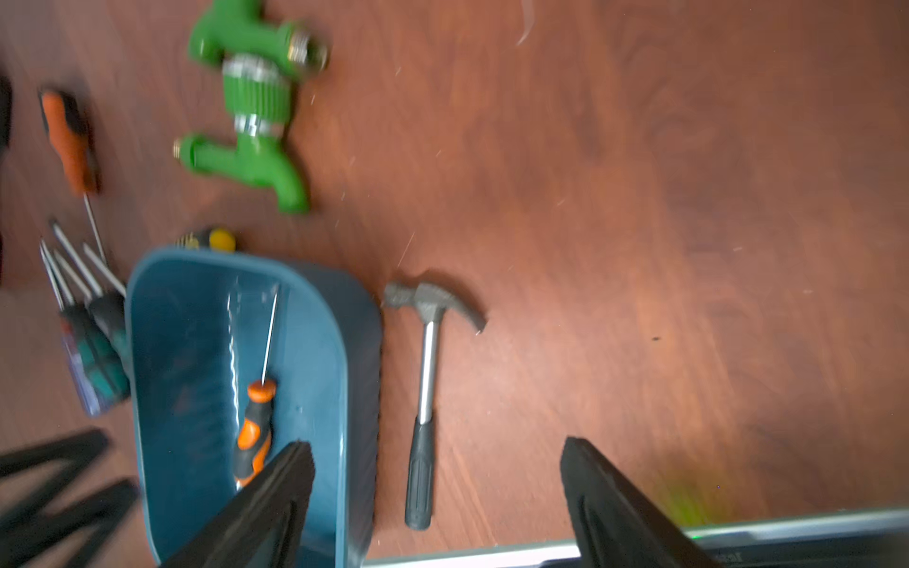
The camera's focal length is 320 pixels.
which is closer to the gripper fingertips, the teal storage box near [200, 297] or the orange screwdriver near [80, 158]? The teal storage box.
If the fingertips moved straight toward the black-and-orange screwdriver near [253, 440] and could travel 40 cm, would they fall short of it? Nope.
